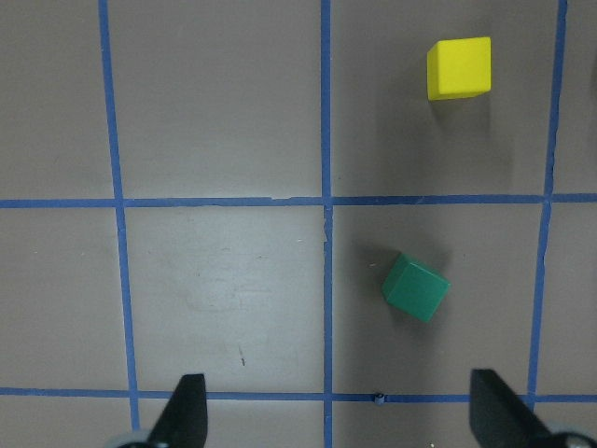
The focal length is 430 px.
| the spot at pixel (187, 282) camera depth (inches) | 20.1 |
| sensor-to-spot at pixel (286, 93) distance (inches) | 18.5 |
| d(the spot at pixel (413, 18), the spot at pixel (187, 282)) (inches) | 15.1 |
| the spot at pixel (286, 93) to the spot at pixel (573, 396) dist (inches) | 19.2 |
| the spot at pixel (123, 228) camera distance (inches) | 19.8 |
| the spot at pixel (399, 277) distance to camera (inches) | 17.8 |
